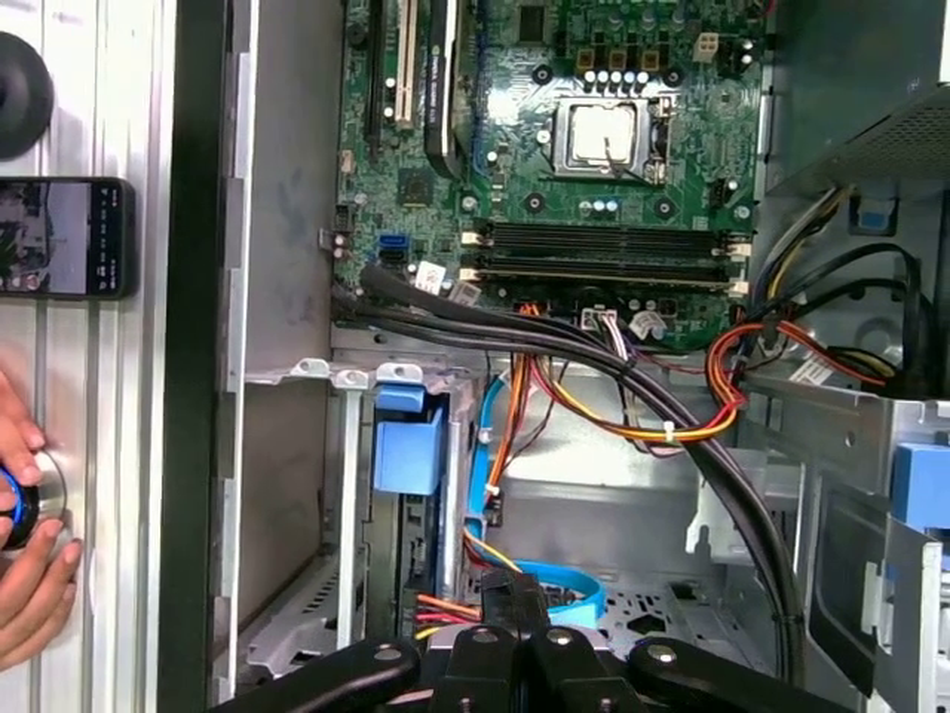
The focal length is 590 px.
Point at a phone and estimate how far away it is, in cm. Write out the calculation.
Pixel: (67, 229)
Opposite edges: (68, 177), (68, 297)
Span in pixels = 297 − 177 = 120 px
Actual span ≈ 7.8 cm
Depth = focal length × actual span / span in pixels = 590 × 7.8 / 120 = 38.4 cm
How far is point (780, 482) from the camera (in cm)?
29.2
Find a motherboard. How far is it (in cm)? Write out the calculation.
Pixel: (549, 155)
Opposite edges: (340, 153), (755, 176)
Span in pixels = √((755 − 340)² + (176 − 153)²) = 416 px
Actual span ≈ 24.3 cm
Depth = focal length × actual span / span in pixels = 590 × 24.3 / 416 = 34.5 cm
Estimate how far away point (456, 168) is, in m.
0.31
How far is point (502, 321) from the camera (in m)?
0.28
